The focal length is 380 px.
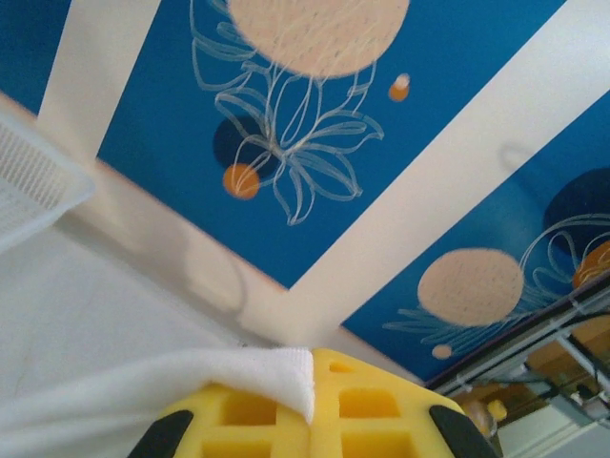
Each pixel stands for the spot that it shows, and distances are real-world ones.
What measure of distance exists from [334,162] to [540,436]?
180.9cm

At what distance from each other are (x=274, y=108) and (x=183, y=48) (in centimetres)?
15.3

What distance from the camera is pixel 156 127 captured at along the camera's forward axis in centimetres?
59.9

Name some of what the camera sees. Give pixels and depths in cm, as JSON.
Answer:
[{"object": "basket", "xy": [29, 181], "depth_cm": 63.7}]

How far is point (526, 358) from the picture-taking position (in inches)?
26.11

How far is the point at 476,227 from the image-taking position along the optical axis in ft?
1.949

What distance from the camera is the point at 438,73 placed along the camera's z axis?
1.629 ft

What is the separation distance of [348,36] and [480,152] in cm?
24.7

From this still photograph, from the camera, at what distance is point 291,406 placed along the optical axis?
0.218 feet

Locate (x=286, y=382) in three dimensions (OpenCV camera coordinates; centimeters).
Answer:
(-0.4, 3.0, 7.3)

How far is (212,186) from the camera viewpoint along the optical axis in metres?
0.633

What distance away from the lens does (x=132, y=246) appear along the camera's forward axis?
0.722 m

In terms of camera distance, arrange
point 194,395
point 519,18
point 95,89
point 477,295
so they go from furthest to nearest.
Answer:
1. point 477,295
2. point 95,89
3. point 519,18
4. point 194,395

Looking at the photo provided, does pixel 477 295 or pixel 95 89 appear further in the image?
pixel 477 295

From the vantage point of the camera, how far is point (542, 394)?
0.693 meters

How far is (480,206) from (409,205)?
108 mm

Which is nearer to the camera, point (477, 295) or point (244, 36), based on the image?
point (244, 36)

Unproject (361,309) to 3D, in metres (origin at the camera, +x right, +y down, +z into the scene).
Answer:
(0.106, 0.153, 0.709)
